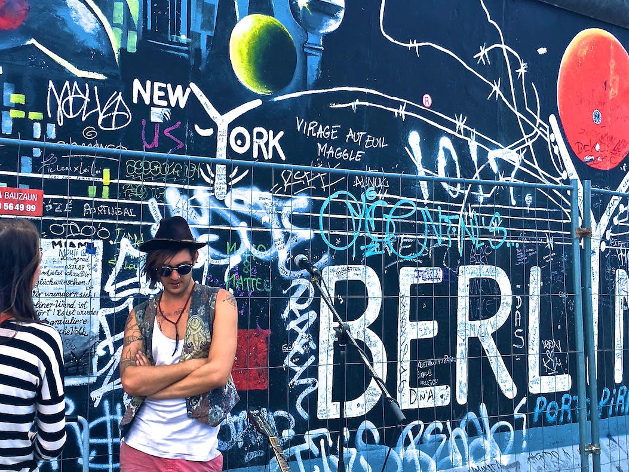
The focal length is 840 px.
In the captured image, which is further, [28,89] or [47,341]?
[28,89]

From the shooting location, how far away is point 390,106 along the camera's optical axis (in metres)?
6.31

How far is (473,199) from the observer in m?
6.82

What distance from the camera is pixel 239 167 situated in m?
5.30

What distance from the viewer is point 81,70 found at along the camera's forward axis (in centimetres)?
466

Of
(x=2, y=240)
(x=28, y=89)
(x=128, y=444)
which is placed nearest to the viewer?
(x=2, y=240)

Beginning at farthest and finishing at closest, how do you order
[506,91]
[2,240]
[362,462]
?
[506,91] → [362,462] → [2,240]

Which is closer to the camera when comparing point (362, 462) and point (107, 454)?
point (107, 454)

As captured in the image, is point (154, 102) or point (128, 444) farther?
point (154, 102)

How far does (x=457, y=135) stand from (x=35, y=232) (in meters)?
4.58

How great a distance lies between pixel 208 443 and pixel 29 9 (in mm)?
2526

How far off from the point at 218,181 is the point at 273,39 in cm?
112

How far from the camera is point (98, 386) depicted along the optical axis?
15.2 ft

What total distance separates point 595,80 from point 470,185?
227cm

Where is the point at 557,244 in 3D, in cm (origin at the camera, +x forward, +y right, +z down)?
(753, 216, 7)

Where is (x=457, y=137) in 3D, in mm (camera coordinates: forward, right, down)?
(6805, 1165, -806)

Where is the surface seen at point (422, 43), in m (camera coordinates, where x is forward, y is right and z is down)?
(6.58, 0.86, -1.53)

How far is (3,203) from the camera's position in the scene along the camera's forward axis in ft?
13.7

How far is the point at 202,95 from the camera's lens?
17.0 feet

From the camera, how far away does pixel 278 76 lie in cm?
562

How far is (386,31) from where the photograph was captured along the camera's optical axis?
20.8ft

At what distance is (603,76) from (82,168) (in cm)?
560

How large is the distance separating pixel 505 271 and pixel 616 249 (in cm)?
188
